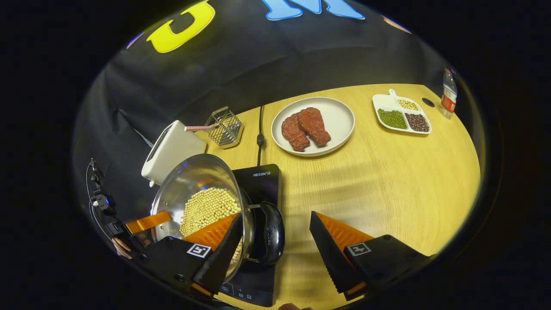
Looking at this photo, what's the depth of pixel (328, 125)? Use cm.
31.7 cm
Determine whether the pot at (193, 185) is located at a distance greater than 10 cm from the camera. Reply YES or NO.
YES
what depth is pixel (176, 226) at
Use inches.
8.3 in
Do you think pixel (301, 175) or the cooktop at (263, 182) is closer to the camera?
The cooktop at (263, 182)
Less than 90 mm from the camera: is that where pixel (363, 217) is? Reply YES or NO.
NO
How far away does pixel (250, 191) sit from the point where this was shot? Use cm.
23.1 cm
